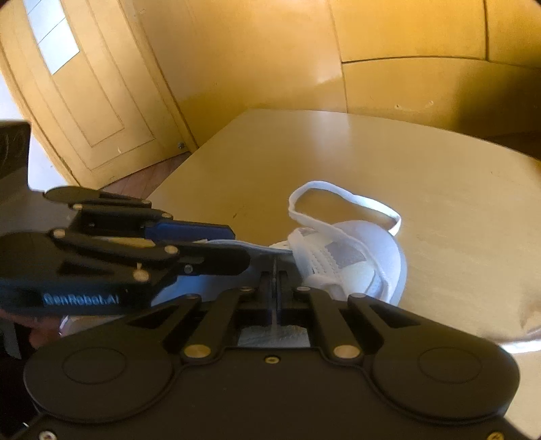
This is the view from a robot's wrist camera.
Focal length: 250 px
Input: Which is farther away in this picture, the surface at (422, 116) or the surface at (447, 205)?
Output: the surface at (422, 116)
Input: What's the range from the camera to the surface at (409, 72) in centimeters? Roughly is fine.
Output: 39 centimeters
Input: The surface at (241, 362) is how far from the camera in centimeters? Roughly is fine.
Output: 6 centimeters
